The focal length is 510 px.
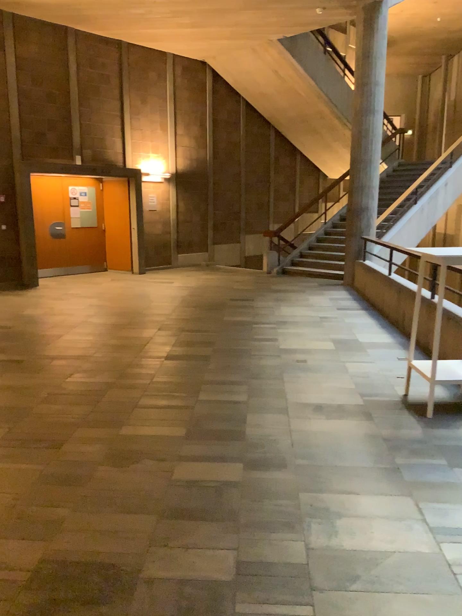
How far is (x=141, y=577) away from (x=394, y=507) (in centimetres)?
129

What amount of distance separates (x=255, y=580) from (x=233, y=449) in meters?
1.12

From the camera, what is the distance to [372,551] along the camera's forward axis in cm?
227

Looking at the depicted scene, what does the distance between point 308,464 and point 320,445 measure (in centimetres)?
27

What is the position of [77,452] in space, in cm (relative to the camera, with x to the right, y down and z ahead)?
(-94, 93, 316)

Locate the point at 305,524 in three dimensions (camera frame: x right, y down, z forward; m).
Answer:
(0.36, 1.07, 2.45)

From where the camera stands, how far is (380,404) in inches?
154

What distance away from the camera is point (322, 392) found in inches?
164

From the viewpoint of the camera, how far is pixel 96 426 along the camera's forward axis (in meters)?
3.54

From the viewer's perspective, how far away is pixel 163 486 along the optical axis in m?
2.78

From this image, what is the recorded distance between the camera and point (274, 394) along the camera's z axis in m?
4.11

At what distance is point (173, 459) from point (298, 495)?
798mm

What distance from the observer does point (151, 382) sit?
437cm

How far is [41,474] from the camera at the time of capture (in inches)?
114

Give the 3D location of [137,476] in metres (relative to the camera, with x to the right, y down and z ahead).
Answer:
(-0.52, 0.98, 2.88)

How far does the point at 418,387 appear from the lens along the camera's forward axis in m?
4.16

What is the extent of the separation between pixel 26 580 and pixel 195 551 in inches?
27.4
